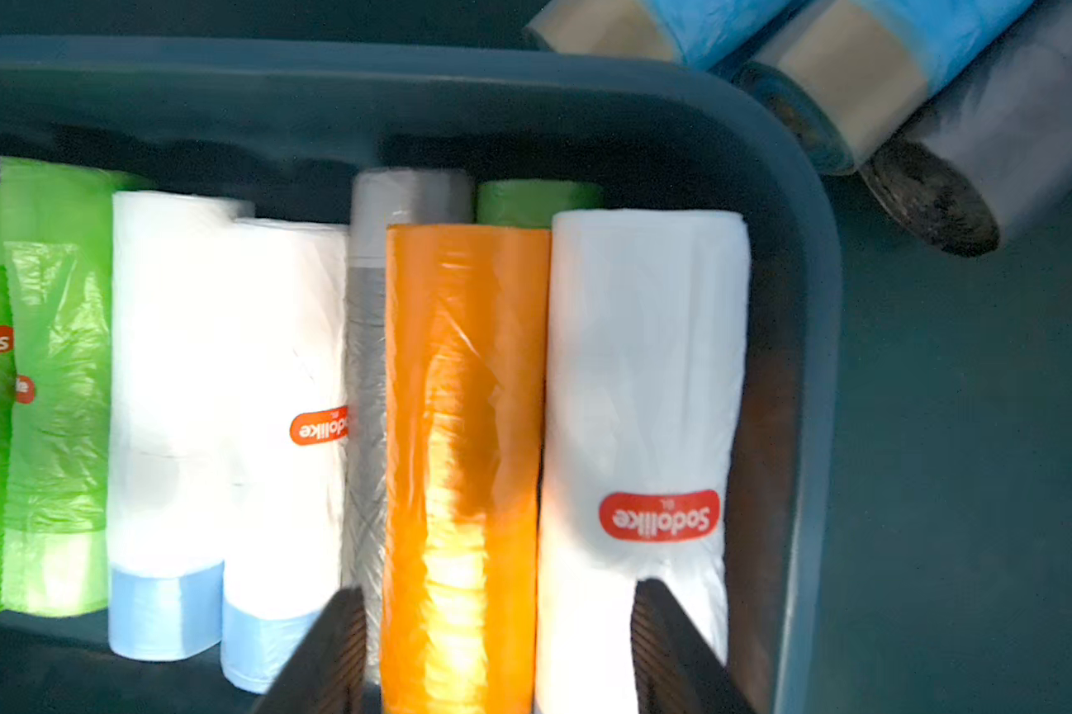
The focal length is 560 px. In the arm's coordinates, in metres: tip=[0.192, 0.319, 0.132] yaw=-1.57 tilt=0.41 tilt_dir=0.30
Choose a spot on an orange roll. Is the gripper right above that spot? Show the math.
Orange roll: pixel (462, 442)
Going straight down, the gripper lands at: (518, 522)
Error right in the image ≈ -0.014 m
Error up in the image ≈ 0.019 m
Image right, in the arm's axes = (cos(yaw), sin(yaw)) = (cos(-1.57), sin(-1.57)) = (0.001, -1.000)
Image up, in the arm's axes = (-sin(yaw), cos(yaw)) = (1.000, 0.001)
Move = error right × image right + error up × image up = -0.014 × (0.001, -1.000) + 0.019 × (1.000, 0.001) = (0.019, 0.014) m
Goal = tip + move = (0.192, 0.319) + (0.019, 0.014) = (0.211, 0.333) m
Length of the move = √(0.019² + 0.014²) = 0.024 m
Lined up (within 0.02 m)? 0.024 ≥ 0.02, so no
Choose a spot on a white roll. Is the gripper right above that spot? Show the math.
White roll: pixel (637, 372)
Going straight down, the gripper lands at: (518, 522)
Error right in the image ≈ 0.026 m
Error up in the image ≈ 0.037 m
Image right, in the arm's axes = (cos(yaw), sin(yaw)) = (cos(-1.57), sin(-1.57)) = (0.001, -1.000)
Image up, in the arm's axes = (-sin(yaw), cos(yaw)) = (1.000, 0.001)
Move = error right × image right + error up × image up = 0.026 × (0.001, -1.000) + 0.037 × (1.000, 0.001) = (0.037, -0.026) m
Goal = tip + move = (0.192, 0.319) + (0.037, -0.026) = (0.229, 0.293) m
Length of the move = √(0.037² + (-0.026)²) = 0.045 m
Lined up (within 0.02 m)? 0.045 ≥ 0.02, so no
